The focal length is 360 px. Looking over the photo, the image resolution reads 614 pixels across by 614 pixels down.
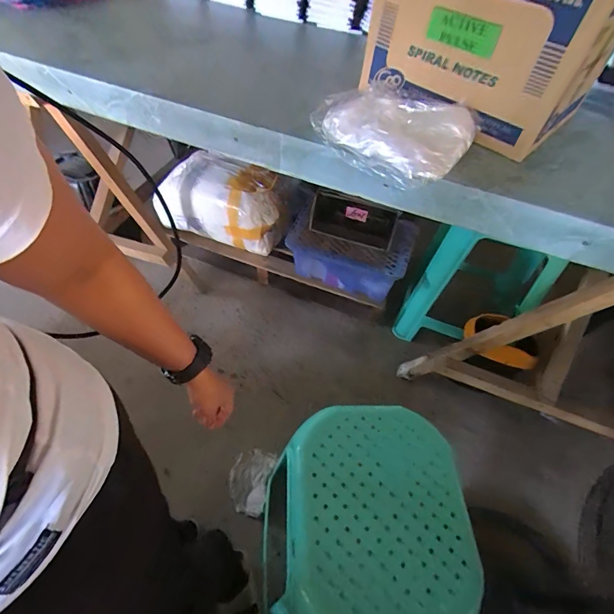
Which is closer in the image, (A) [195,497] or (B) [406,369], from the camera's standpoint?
(A) [195,497]

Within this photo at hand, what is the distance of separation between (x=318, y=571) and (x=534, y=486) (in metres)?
0.899

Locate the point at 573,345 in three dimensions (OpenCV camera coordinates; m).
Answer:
(0.773, 0.113, 1.053)

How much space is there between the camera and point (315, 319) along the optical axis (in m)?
1.535

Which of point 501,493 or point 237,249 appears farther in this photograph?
point 237,249

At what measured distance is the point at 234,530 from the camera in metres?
0.997

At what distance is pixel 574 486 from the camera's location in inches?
40.61

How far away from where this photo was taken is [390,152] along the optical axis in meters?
0.619

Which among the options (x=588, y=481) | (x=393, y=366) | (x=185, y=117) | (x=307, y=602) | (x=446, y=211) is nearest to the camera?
(x=307, y=602)

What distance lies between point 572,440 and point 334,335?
2.797 ft

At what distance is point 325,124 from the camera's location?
0.677 m

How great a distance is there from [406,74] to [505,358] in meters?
0.873

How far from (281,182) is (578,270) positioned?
1.065 meters

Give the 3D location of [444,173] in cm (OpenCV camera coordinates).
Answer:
(24.3, -23.7, 64.5)

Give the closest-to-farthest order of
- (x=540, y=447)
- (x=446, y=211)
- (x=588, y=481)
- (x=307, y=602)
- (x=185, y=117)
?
(x=307, y=602) → (x=446, y=211) → (x=185, y=117) → (x=588, y=481) → (x=540, y=447)

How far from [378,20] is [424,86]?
0.526 ft

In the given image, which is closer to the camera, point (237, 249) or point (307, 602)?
point (307, 602)

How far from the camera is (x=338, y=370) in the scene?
141.6cm

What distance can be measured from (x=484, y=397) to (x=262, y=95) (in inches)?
51.63

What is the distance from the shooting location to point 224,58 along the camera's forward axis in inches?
50.87

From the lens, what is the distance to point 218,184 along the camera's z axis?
4.445ft

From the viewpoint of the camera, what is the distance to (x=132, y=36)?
1367mm

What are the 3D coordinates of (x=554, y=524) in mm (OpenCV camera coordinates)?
(673, 590, 986)
